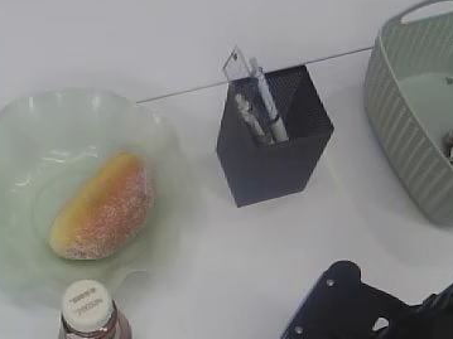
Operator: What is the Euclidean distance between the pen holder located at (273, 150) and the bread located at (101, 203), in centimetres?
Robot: 15 cm.
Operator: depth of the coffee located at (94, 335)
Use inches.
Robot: 16 in.
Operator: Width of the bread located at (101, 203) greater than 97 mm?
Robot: No.
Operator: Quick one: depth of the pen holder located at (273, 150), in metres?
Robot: 0.52 m.
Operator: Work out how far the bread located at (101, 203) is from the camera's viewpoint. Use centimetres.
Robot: 54 cm.
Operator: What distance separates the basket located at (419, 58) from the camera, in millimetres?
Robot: 665 mm.
